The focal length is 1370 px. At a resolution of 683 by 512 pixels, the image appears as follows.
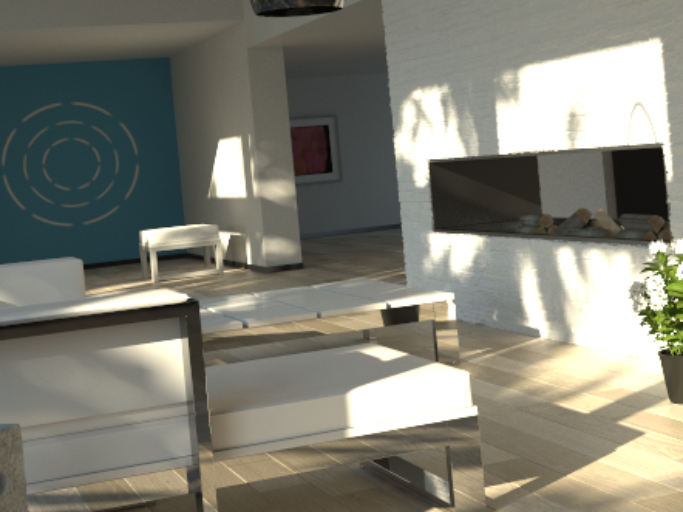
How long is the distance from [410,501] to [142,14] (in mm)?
8562

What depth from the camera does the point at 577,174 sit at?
10.4 metres

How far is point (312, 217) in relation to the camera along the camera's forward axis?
1688 cm

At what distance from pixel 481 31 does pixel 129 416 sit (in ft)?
13.1

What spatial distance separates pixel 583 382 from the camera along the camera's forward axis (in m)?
5.20

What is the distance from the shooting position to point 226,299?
6.76 metres

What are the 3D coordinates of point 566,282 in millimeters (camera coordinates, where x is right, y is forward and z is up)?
(1020, 6188, -122)

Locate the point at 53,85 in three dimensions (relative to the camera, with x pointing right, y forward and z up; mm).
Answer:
(-3019, 14847, 1806)

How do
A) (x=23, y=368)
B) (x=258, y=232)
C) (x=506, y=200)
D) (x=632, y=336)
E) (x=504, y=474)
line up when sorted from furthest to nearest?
(x=258, y=232), (x=506, y=200), (x=632, y=336), (x=504, y=474), (x=23, y=368)

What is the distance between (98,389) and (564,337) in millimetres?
3423

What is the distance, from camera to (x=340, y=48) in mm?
12793

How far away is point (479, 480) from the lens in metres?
3.50

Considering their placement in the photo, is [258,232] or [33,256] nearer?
[258,232]

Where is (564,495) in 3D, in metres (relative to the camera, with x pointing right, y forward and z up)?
(0.59, 3.61, -0.63)

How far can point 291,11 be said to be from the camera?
412 centimetres

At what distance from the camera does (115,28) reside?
11.8 metres

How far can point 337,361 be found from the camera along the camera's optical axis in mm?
3884

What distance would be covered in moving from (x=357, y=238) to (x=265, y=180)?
3874 mm

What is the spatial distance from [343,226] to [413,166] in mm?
9111

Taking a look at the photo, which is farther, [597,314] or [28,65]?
[28,65]

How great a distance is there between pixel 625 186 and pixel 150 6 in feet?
14.2

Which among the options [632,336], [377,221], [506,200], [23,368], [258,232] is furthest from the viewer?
[377,221]

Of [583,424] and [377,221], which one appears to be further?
[377,221]
